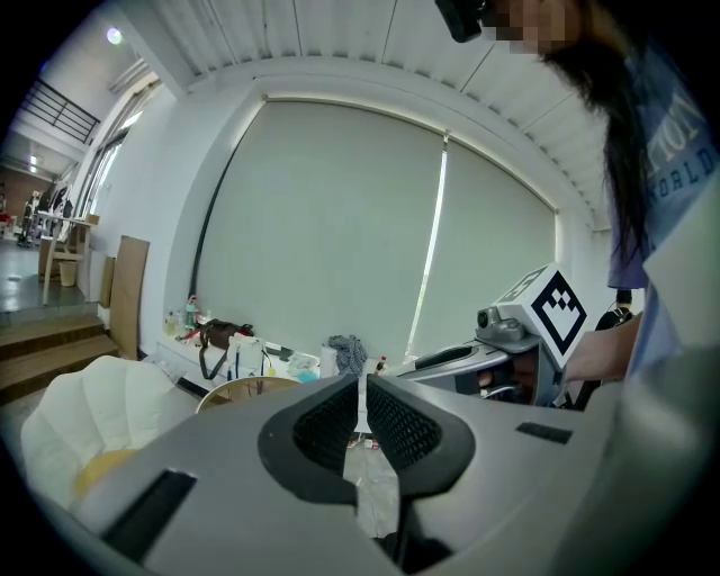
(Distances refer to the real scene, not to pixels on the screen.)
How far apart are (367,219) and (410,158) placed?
0.66m

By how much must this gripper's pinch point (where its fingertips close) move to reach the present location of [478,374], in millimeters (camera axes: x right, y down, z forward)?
(94, 21, 13)

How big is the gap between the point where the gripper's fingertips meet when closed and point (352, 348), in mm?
892

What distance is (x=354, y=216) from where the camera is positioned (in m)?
1.10

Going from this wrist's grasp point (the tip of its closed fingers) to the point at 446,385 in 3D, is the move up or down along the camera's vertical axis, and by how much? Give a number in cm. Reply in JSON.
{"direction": "down", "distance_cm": 3.0}

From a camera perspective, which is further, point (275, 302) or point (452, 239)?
point (452, 239)

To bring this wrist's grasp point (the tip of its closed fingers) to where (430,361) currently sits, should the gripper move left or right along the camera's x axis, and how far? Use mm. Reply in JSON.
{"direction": "right", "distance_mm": 66}

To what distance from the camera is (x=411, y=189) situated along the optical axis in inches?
44.43

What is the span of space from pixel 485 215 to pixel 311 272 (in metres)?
1.49

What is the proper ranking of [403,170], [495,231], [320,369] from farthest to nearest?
[495,231] → [403,170] → [320,369]

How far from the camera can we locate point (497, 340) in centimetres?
13.9

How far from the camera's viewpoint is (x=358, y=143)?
3.548 feet

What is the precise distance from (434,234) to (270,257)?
3.845ft

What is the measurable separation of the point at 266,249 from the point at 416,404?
125.1cm

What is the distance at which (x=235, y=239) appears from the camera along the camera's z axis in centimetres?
103.9

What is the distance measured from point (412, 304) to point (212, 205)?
1.73m

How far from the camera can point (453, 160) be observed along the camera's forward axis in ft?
3.83

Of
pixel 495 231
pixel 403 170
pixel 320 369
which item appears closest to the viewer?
pixel 320 369

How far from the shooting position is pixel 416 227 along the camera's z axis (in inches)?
44.89

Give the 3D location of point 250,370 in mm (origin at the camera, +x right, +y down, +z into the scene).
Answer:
(-680, 494, 863)

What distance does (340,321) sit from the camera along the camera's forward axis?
111.6 centimetres

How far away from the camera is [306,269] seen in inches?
42.82

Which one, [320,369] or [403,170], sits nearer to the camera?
[320,369]

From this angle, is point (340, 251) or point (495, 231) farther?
point (495, 231)

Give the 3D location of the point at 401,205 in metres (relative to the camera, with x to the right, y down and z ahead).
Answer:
(0.273, -0.600, 1.125)

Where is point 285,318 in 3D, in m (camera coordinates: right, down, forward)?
(-0.527, 0.202, 1.089)

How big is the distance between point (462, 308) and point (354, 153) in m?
1.45
